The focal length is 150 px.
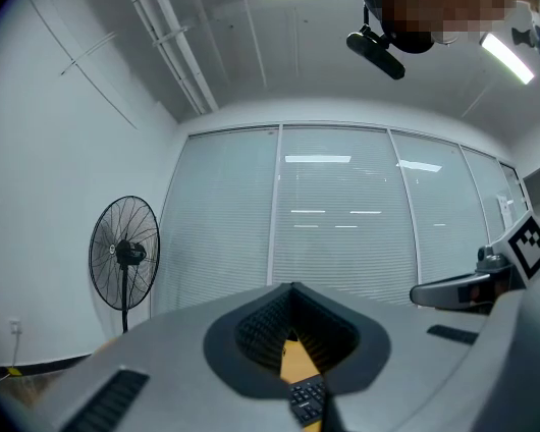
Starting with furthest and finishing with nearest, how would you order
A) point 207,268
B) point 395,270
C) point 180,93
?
1. point 180,93
2. point 207,268
3. point 395,270

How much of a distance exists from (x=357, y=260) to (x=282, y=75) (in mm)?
2172

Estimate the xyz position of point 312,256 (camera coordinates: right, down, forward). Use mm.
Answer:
(278, 272, 982)

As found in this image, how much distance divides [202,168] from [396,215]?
1666 millimetres

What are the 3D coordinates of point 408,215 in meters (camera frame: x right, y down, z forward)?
(1.035, 0.001, 0.893)

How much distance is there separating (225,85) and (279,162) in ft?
4.814

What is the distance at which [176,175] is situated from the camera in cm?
137.1

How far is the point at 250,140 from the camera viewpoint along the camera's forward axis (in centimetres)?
132.0

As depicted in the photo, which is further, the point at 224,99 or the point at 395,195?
the point at 224,99

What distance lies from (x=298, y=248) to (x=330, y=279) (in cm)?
30.3

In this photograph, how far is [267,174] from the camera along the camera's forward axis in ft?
3.931

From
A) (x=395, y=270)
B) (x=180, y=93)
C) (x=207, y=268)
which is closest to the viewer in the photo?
(x=395, y=270)

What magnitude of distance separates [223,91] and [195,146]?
88.3 cm

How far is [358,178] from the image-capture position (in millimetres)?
1043

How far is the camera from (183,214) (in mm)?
1246

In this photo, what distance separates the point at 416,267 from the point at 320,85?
2039 millimetres

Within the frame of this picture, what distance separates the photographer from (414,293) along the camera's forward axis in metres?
0.138

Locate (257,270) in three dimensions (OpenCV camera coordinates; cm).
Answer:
(-9.1, 37.4, 103.0)

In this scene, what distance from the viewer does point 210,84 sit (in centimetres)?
149.3

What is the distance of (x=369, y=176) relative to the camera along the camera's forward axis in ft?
3.370

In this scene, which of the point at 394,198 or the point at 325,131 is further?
the point at 325,131

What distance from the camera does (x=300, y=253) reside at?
100.4cm

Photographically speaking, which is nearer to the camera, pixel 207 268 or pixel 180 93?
pixel 207 268
